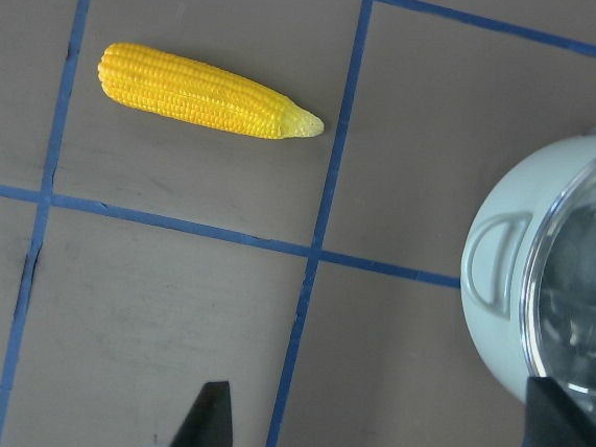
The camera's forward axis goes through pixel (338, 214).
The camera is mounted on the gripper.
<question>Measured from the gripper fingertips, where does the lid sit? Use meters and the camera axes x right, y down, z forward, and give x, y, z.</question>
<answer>(0.213, 0.011, 0.262)</answer>
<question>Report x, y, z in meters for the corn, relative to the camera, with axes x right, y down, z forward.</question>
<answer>(-0.152, -0.106, 0.378)</answer>
